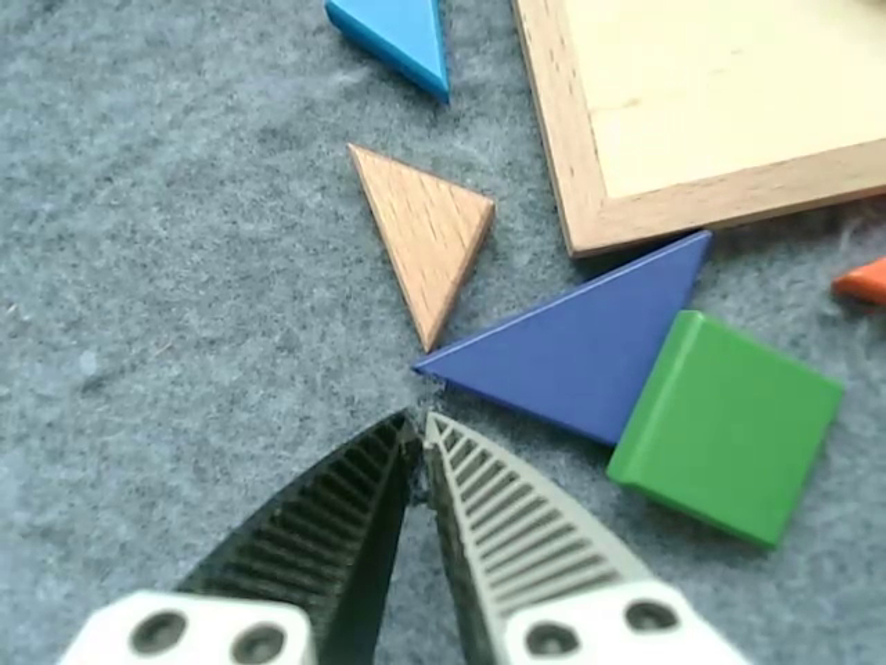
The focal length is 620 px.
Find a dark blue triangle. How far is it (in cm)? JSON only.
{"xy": [582, 353], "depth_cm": 12.6}
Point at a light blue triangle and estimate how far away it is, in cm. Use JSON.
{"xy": [395, 33], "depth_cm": 13.6}
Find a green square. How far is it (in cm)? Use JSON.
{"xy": [723, 423], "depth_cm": 11.8}
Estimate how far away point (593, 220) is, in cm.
12.8
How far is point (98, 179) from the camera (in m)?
0.148
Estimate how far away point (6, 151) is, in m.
0.151
